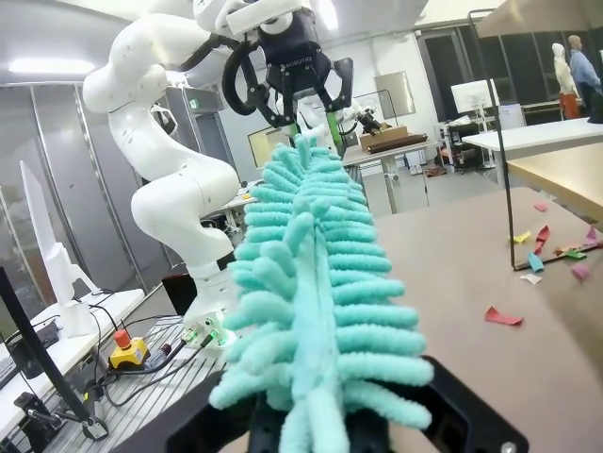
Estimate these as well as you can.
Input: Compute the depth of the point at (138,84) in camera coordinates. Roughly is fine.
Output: approx. 0.6m
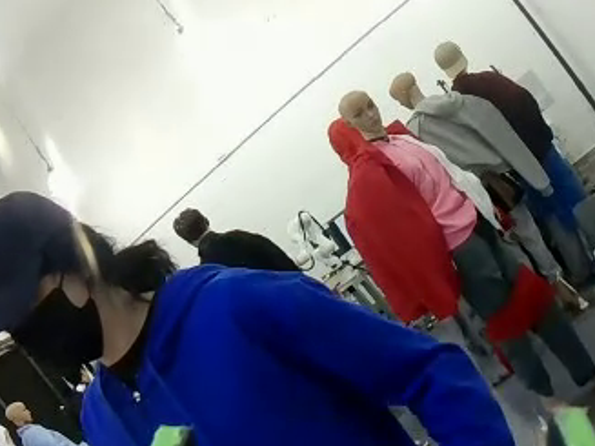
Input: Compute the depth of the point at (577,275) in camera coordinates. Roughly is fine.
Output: approx. 3.4m
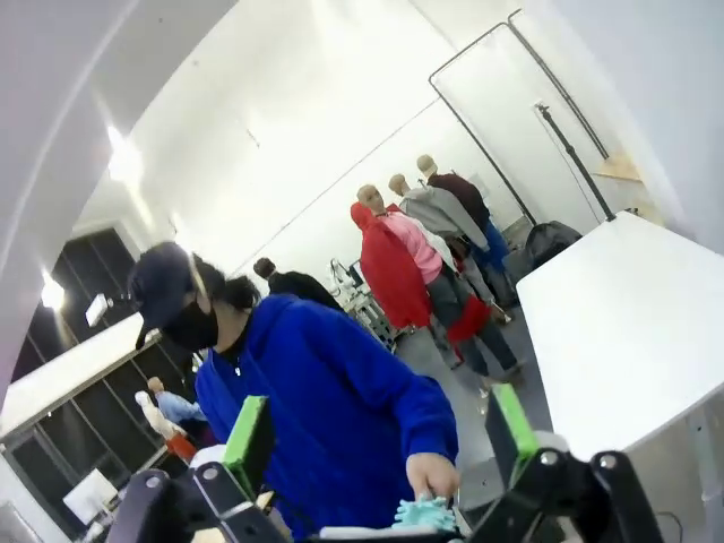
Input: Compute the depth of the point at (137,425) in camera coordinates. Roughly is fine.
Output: approx. 6.3m
